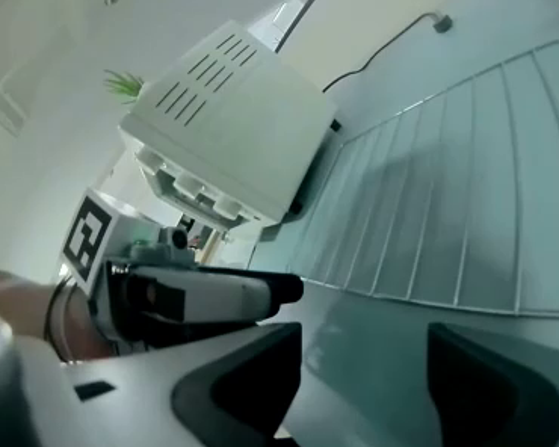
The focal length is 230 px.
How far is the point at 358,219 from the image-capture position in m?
0.205

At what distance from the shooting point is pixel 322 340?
0.572ft

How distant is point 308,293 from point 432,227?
140 mm

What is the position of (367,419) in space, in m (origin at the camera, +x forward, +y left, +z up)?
(0.104, -0.042, -0.117)

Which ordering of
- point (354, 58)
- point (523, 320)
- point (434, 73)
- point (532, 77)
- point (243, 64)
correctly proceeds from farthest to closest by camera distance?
point (354, 58), point (243, 64), point (434, 73), point (532, 77), point (523, 320)

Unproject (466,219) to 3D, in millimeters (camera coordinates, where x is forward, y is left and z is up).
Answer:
(102, -107, 1)

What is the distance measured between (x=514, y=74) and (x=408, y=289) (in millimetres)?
197

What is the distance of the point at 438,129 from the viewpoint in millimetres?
155

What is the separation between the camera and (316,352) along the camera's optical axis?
17.3cm

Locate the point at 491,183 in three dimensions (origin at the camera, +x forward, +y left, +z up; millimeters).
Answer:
(93, -122, 23)

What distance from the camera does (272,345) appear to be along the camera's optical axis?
0.078m

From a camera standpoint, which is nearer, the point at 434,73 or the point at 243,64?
the point at 434,73

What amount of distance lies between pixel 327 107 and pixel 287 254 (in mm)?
268

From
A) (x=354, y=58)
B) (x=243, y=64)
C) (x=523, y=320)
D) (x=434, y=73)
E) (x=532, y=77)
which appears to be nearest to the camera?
(x=523, y=320)

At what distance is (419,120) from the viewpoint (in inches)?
7.38

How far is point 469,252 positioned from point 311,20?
0.787m

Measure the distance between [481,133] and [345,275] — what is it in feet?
0.522

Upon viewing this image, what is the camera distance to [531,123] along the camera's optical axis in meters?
0.075

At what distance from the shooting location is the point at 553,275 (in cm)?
4.9

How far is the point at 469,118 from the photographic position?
0.415 feet

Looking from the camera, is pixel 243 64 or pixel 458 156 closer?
pixel 458 156

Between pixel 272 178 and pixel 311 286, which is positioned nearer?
pixel 311 286

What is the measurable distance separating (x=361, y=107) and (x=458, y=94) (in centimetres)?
22.4
